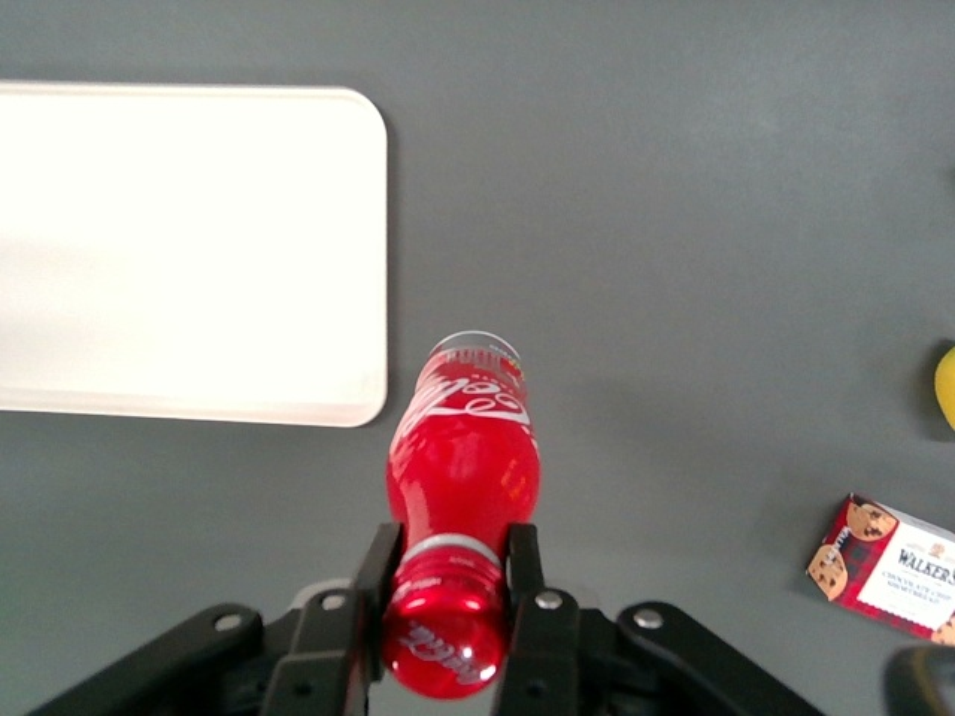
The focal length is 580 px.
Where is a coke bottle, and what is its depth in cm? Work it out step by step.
Position in the image: (463, 473)
Opposite edges: (393, 513), (529, 516)
Span in pixels = √((529 - 393)² + (516 - 513)²) = 136 px
Real span ≈ 4.0 cm
Depth = focal length × real span / span in pixels = 580 × 4.0 / 136 = 17.1 cm
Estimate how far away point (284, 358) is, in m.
0.486
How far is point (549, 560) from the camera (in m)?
0.510
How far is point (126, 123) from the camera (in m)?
0.457
